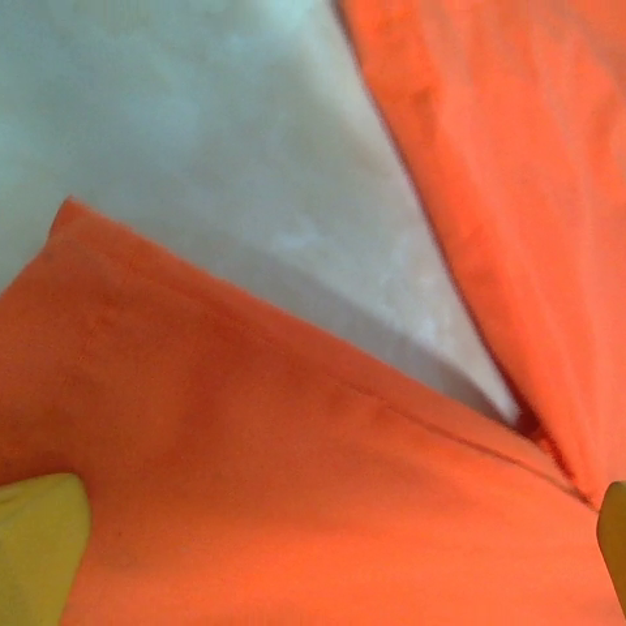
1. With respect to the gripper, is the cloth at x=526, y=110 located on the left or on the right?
right
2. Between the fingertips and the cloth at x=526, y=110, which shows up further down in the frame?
the fingertips
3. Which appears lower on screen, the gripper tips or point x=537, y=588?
point x=537, y=588
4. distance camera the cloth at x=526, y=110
25.5 centimetres
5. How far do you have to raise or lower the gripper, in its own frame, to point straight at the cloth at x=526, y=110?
5.3 centimetres up
